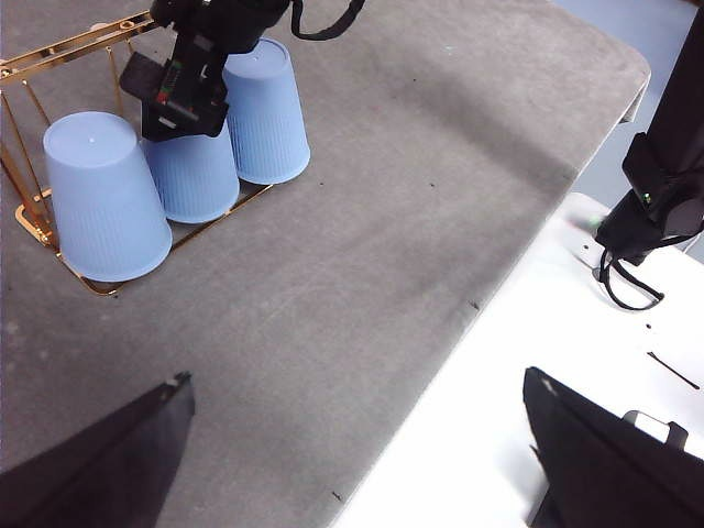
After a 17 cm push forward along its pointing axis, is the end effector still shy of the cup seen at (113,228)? Yes
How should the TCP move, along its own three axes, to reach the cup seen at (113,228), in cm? Go 17.5 cm to the left, 2.9 cm down and 23.6 cm forward.
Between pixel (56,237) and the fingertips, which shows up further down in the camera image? The fingertips are further down in the camera image.
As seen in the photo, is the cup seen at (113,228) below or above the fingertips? The cup seen at (113,228) appears above the fingertips in the photo.
